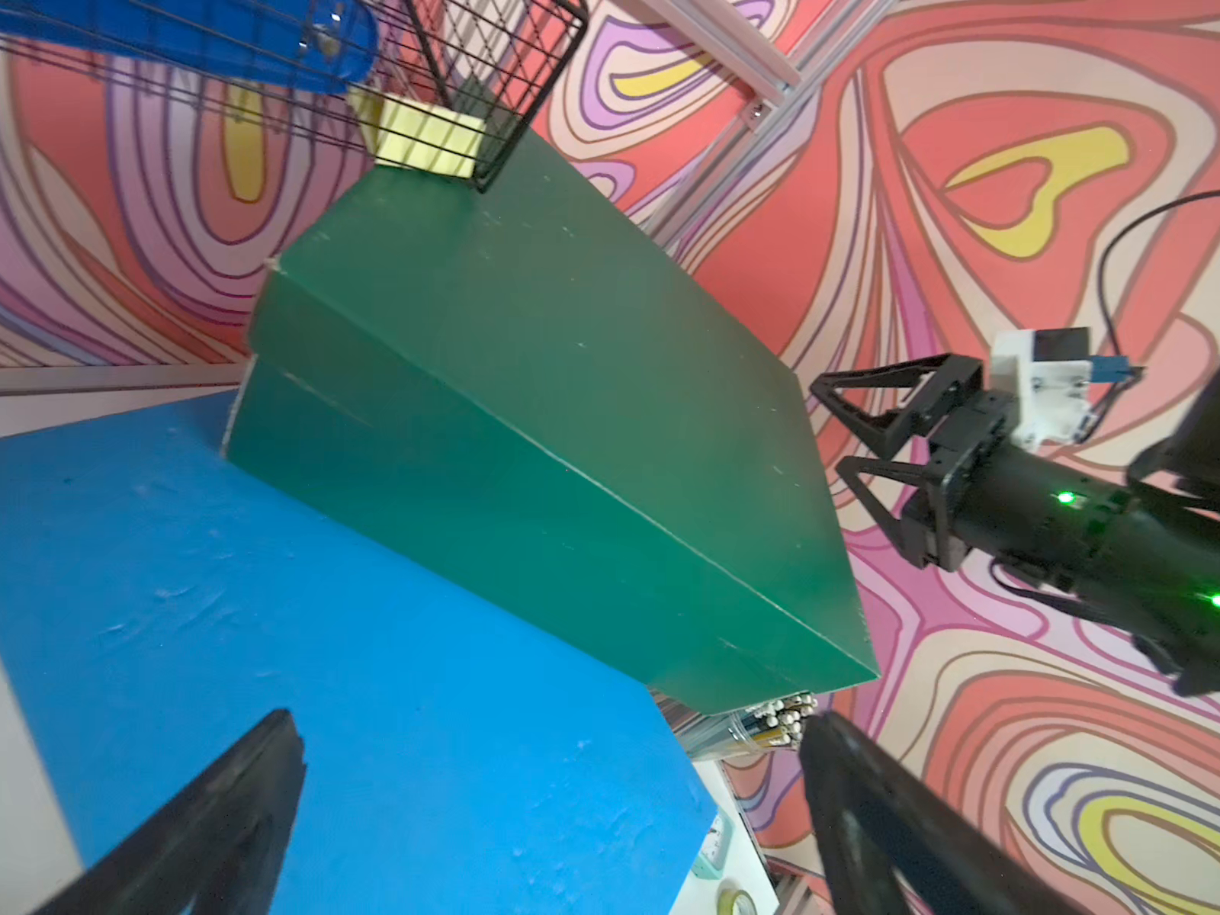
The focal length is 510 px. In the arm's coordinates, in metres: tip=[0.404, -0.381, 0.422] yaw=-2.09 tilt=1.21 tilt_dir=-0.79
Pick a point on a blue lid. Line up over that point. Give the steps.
Blue lid: at (286, 618)
Where the gripper would land: (304, 810)
Offset right in the image: about -0.027 m
Offset up in the image: about 0.066 m
Image right, in the arm's axes = (cos(yaw), sin(yaw)) = (cos(-2.09), sin(-2.09)) = (-0.496, -0.868)
Image up, in the arm's axes = (-sin(yaw), cos(yaw)) = (0.868, -0.496)
Move = offset right * image right + offset up * image up = -0.027 * (-0.496, -0.868) + 0.066 * (0.868, -0.496) = (0.071, -0.009) m
Goal = tip + move = (0.404, -0.381) + (0.071, -0.009) = (0.475, -0.390) m
Length of the move = sqrt(0.071^2 + (-0.009)^2) = 0.072 m
Lined up before the move (within 0.02 m)? 0.072 >= 0.02, so no
